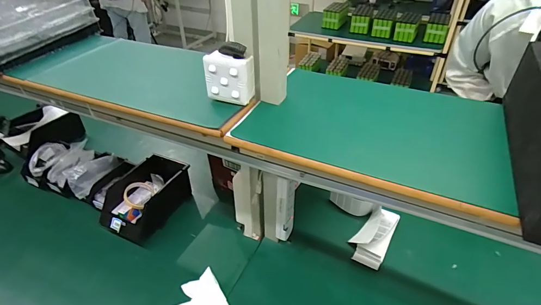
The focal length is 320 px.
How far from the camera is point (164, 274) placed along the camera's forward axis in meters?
0.836

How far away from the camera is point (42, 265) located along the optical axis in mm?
944

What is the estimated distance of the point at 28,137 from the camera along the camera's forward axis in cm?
129.1

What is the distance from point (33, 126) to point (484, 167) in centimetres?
152.7

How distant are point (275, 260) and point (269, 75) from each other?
0.515 meters

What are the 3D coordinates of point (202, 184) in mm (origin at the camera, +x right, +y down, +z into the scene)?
(-246, 116, 1168)

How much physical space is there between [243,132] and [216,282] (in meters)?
0.453

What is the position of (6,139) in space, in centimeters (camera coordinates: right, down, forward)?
(-104.1, -5.3, 128.2)

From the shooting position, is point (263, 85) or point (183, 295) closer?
point (263, 85)

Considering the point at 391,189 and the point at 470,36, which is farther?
the point at 470,36

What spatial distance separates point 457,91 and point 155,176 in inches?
45.68

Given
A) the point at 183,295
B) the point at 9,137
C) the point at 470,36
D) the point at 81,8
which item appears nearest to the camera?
the point at 183,295

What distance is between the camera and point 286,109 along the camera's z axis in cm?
63.6

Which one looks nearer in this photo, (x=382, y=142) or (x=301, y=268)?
(x=382, y=142)

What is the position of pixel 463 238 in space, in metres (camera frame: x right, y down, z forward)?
(0.561, 0.249, 0.941)

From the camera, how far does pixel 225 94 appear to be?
2.071 feet

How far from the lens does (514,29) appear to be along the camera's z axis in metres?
0.985

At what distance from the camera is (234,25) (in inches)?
23.50

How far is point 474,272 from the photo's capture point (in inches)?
34.38

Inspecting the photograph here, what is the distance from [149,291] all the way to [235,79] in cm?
56.5

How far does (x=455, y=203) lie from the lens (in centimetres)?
43.6

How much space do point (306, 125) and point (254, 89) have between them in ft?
0.417

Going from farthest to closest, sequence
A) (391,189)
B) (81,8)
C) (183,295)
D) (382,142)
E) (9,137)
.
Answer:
(9,137) → (81,8) → (183,295) → (382,142) → (391,189)
